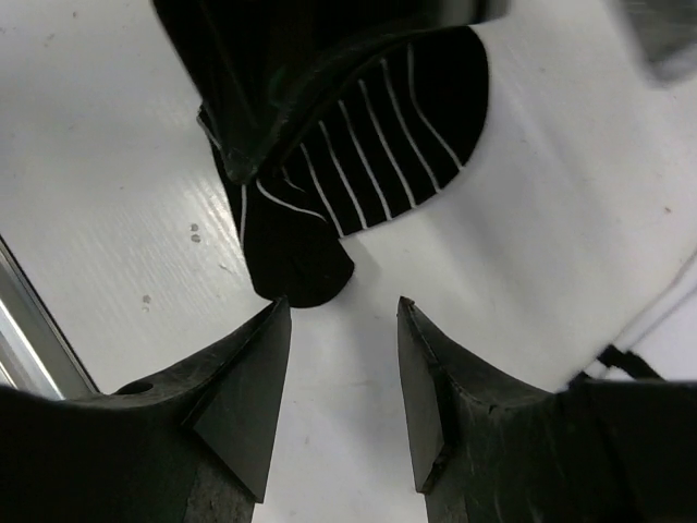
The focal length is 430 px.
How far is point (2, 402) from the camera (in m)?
0.036
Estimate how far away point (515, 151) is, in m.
0.200
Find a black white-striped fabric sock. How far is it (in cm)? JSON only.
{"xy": [400, 133], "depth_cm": 19.7}
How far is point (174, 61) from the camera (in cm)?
20.4
